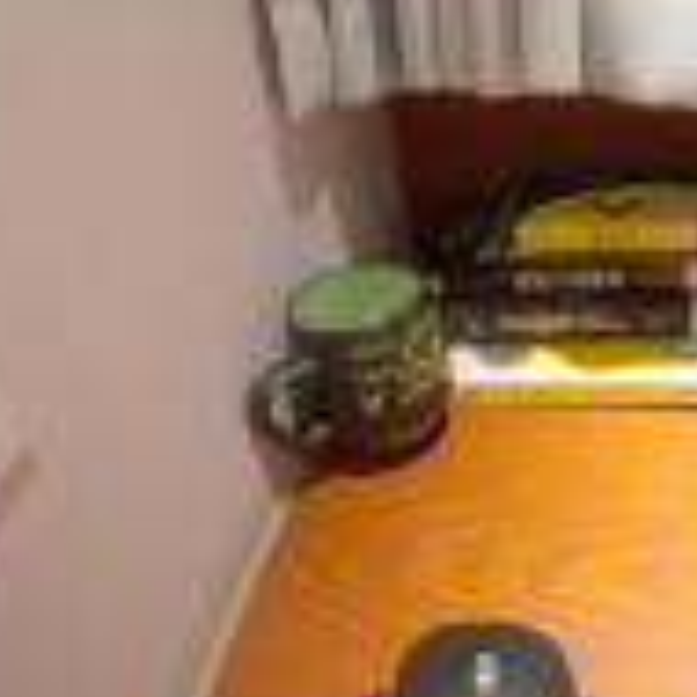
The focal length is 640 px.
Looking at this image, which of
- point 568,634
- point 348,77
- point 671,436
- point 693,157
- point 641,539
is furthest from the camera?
point 693,157

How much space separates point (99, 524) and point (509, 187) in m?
0.45

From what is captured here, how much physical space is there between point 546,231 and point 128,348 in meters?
0.28

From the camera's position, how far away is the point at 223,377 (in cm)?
32.8

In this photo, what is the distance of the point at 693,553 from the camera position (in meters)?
0.28

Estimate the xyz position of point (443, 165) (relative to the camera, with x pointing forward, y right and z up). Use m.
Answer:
(0.562, 0.080, 0.168)

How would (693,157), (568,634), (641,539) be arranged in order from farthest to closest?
(693,157) → (641,539) → (568,634)

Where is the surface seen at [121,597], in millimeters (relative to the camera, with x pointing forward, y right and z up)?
(241, -99, -97)

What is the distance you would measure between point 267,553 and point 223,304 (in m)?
0.14

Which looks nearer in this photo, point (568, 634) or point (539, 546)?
point (568, 634)

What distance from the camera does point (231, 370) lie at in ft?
1.10

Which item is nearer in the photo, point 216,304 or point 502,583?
point 502,583

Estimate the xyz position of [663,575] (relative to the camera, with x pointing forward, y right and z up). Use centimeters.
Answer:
(26.9, 15.1, -10.8)

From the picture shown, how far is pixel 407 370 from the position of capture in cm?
34.6

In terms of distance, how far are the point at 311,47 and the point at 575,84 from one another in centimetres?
16.2

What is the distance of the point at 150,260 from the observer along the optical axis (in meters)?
0.27

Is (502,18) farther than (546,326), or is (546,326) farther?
(546,326)

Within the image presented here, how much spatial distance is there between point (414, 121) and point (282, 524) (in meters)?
0.37

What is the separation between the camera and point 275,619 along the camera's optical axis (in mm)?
310

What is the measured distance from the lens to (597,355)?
0.39 metres

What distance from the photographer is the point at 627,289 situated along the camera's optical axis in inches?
15.24

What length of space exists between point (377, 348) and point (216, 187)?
4.70 inches

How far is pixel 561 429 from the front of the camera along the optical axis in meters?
0.38
